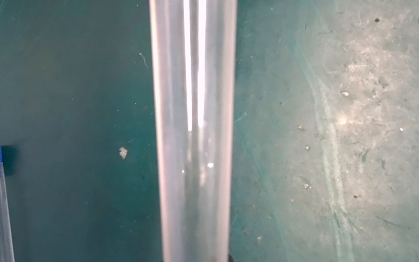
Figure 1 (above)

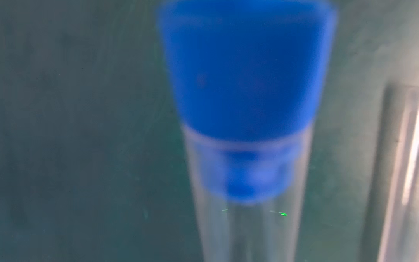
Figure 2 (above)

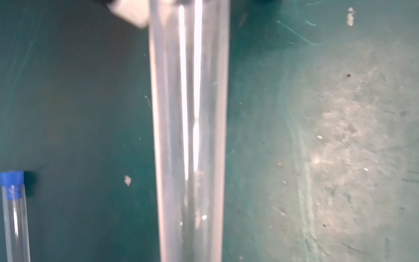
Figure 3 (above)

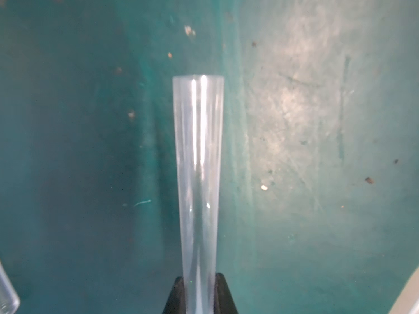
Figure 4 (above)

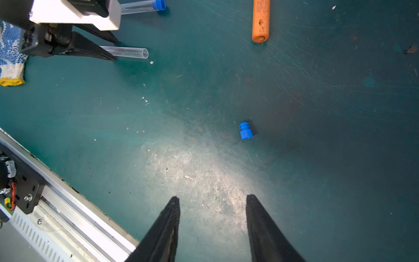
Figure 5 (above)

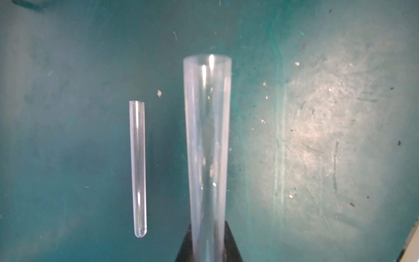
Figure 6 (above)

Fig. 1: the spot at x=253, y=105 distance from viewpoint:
17 centimeters
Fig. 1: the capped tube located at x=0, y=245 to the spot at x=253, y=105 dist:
19 centimeters
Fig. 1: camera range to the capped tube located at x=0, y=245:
19 centimeters
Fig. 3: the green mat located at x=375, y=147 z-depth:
17 centimeters
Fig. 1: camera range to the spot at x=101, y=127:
18 centimeters
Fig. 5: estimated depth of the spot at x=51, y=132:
30 centimeters
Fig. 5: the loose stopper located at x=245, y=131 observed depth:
19 centimeters
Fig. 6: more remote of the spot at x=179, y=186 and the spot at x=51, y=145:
the spot at x=51, y=145
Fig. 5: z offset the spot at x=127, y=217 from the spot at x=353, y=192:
7 centimeters
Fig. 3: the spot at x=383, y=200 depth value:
17 centimeters
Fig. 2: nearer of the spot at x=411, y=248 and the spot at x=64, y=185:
the spot at x=411, y=248
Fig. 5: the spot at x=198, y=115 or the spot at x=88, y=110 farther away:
the spot at x=88, y=110
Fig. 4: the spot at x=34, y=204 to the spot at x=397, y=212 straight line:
19 centimeters
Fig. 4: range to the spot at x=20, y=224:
10 centimeters
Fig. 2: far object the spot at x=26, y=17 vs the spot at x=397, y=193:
the spot at x=26, y=17
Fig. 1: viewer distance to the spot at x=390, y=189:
17 centimeters
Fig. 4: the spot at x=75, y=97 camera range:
8 centimeters
